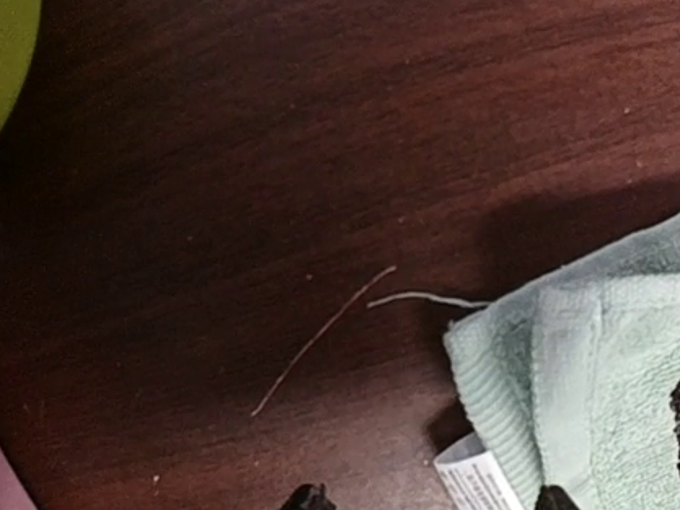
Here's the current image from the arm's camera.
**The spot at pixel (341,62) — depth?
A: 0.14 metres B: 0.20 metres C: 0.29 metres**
A

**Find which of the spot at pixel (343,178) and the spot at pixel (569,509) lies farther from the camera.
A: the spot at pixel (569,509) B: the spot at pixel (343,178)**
B

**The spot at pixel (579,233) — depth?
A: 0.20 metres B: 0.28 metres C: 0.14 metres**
C

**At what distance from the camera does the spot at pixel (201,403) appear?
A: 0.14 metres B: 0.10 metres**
A

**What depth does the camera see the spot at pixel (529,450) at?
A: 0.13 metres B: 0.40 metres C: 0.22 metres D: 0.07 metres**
A

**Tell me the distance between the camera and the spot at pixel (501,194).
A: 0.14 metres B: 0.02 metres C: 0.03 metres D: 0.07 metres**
A

